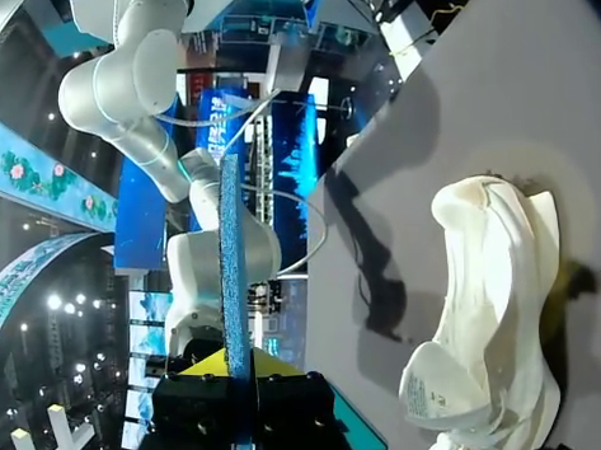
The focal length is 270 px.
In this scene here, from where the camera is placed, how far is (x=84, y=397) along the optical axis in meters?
3.512

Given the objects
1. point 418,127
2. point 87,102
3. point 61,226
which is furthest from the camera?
point 61,226

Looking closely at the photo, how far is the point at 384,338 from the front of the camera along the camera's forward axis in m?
0.433

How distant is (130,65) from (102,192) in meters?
5.998

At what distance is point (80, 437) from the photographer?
248.7 cm

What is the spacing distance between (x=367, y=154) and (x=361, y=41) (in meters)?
1.982

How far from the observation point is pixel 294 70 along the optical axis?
3355 mm

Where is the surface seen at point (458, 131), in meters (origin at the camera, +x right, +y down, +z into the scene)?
(0.201, -0.119, 0.281)

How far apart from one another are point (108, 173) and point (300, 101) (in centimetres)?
516.1

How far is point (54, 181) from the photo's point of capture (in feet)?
10.354

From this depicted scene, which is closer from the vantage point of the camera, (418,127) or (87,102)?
(87,102)

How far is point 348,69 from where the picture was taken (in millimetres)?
2267

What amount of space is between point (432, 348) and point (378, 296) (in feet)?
1.077

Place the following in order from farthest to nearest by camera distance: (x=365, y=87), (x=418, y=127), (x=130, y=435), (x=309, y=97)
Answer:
1. (x=130, y=435)
2. (x=309, y=97)
3. (x=365, y=87)
4. (x=418, y=127)

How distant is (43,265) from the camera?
2.827 meters

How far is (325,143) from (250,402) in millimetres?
3001

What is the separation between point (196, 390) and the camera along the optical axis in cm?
6.4

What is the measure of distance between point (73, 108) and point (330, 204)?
654 millimetres

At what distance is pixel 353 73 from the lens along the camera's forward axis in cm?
218.2

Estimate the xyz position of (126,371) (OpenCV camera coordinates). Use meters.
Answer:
(-4.331, 3.727, 5.038)

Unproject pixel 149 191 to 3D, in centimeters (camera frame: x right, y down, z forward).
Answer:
(-129.5, -32.0, 206.5)

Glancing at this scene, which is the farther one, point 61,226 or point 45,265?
point 61,226

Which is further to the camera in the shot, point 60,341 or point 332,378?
point 60,341
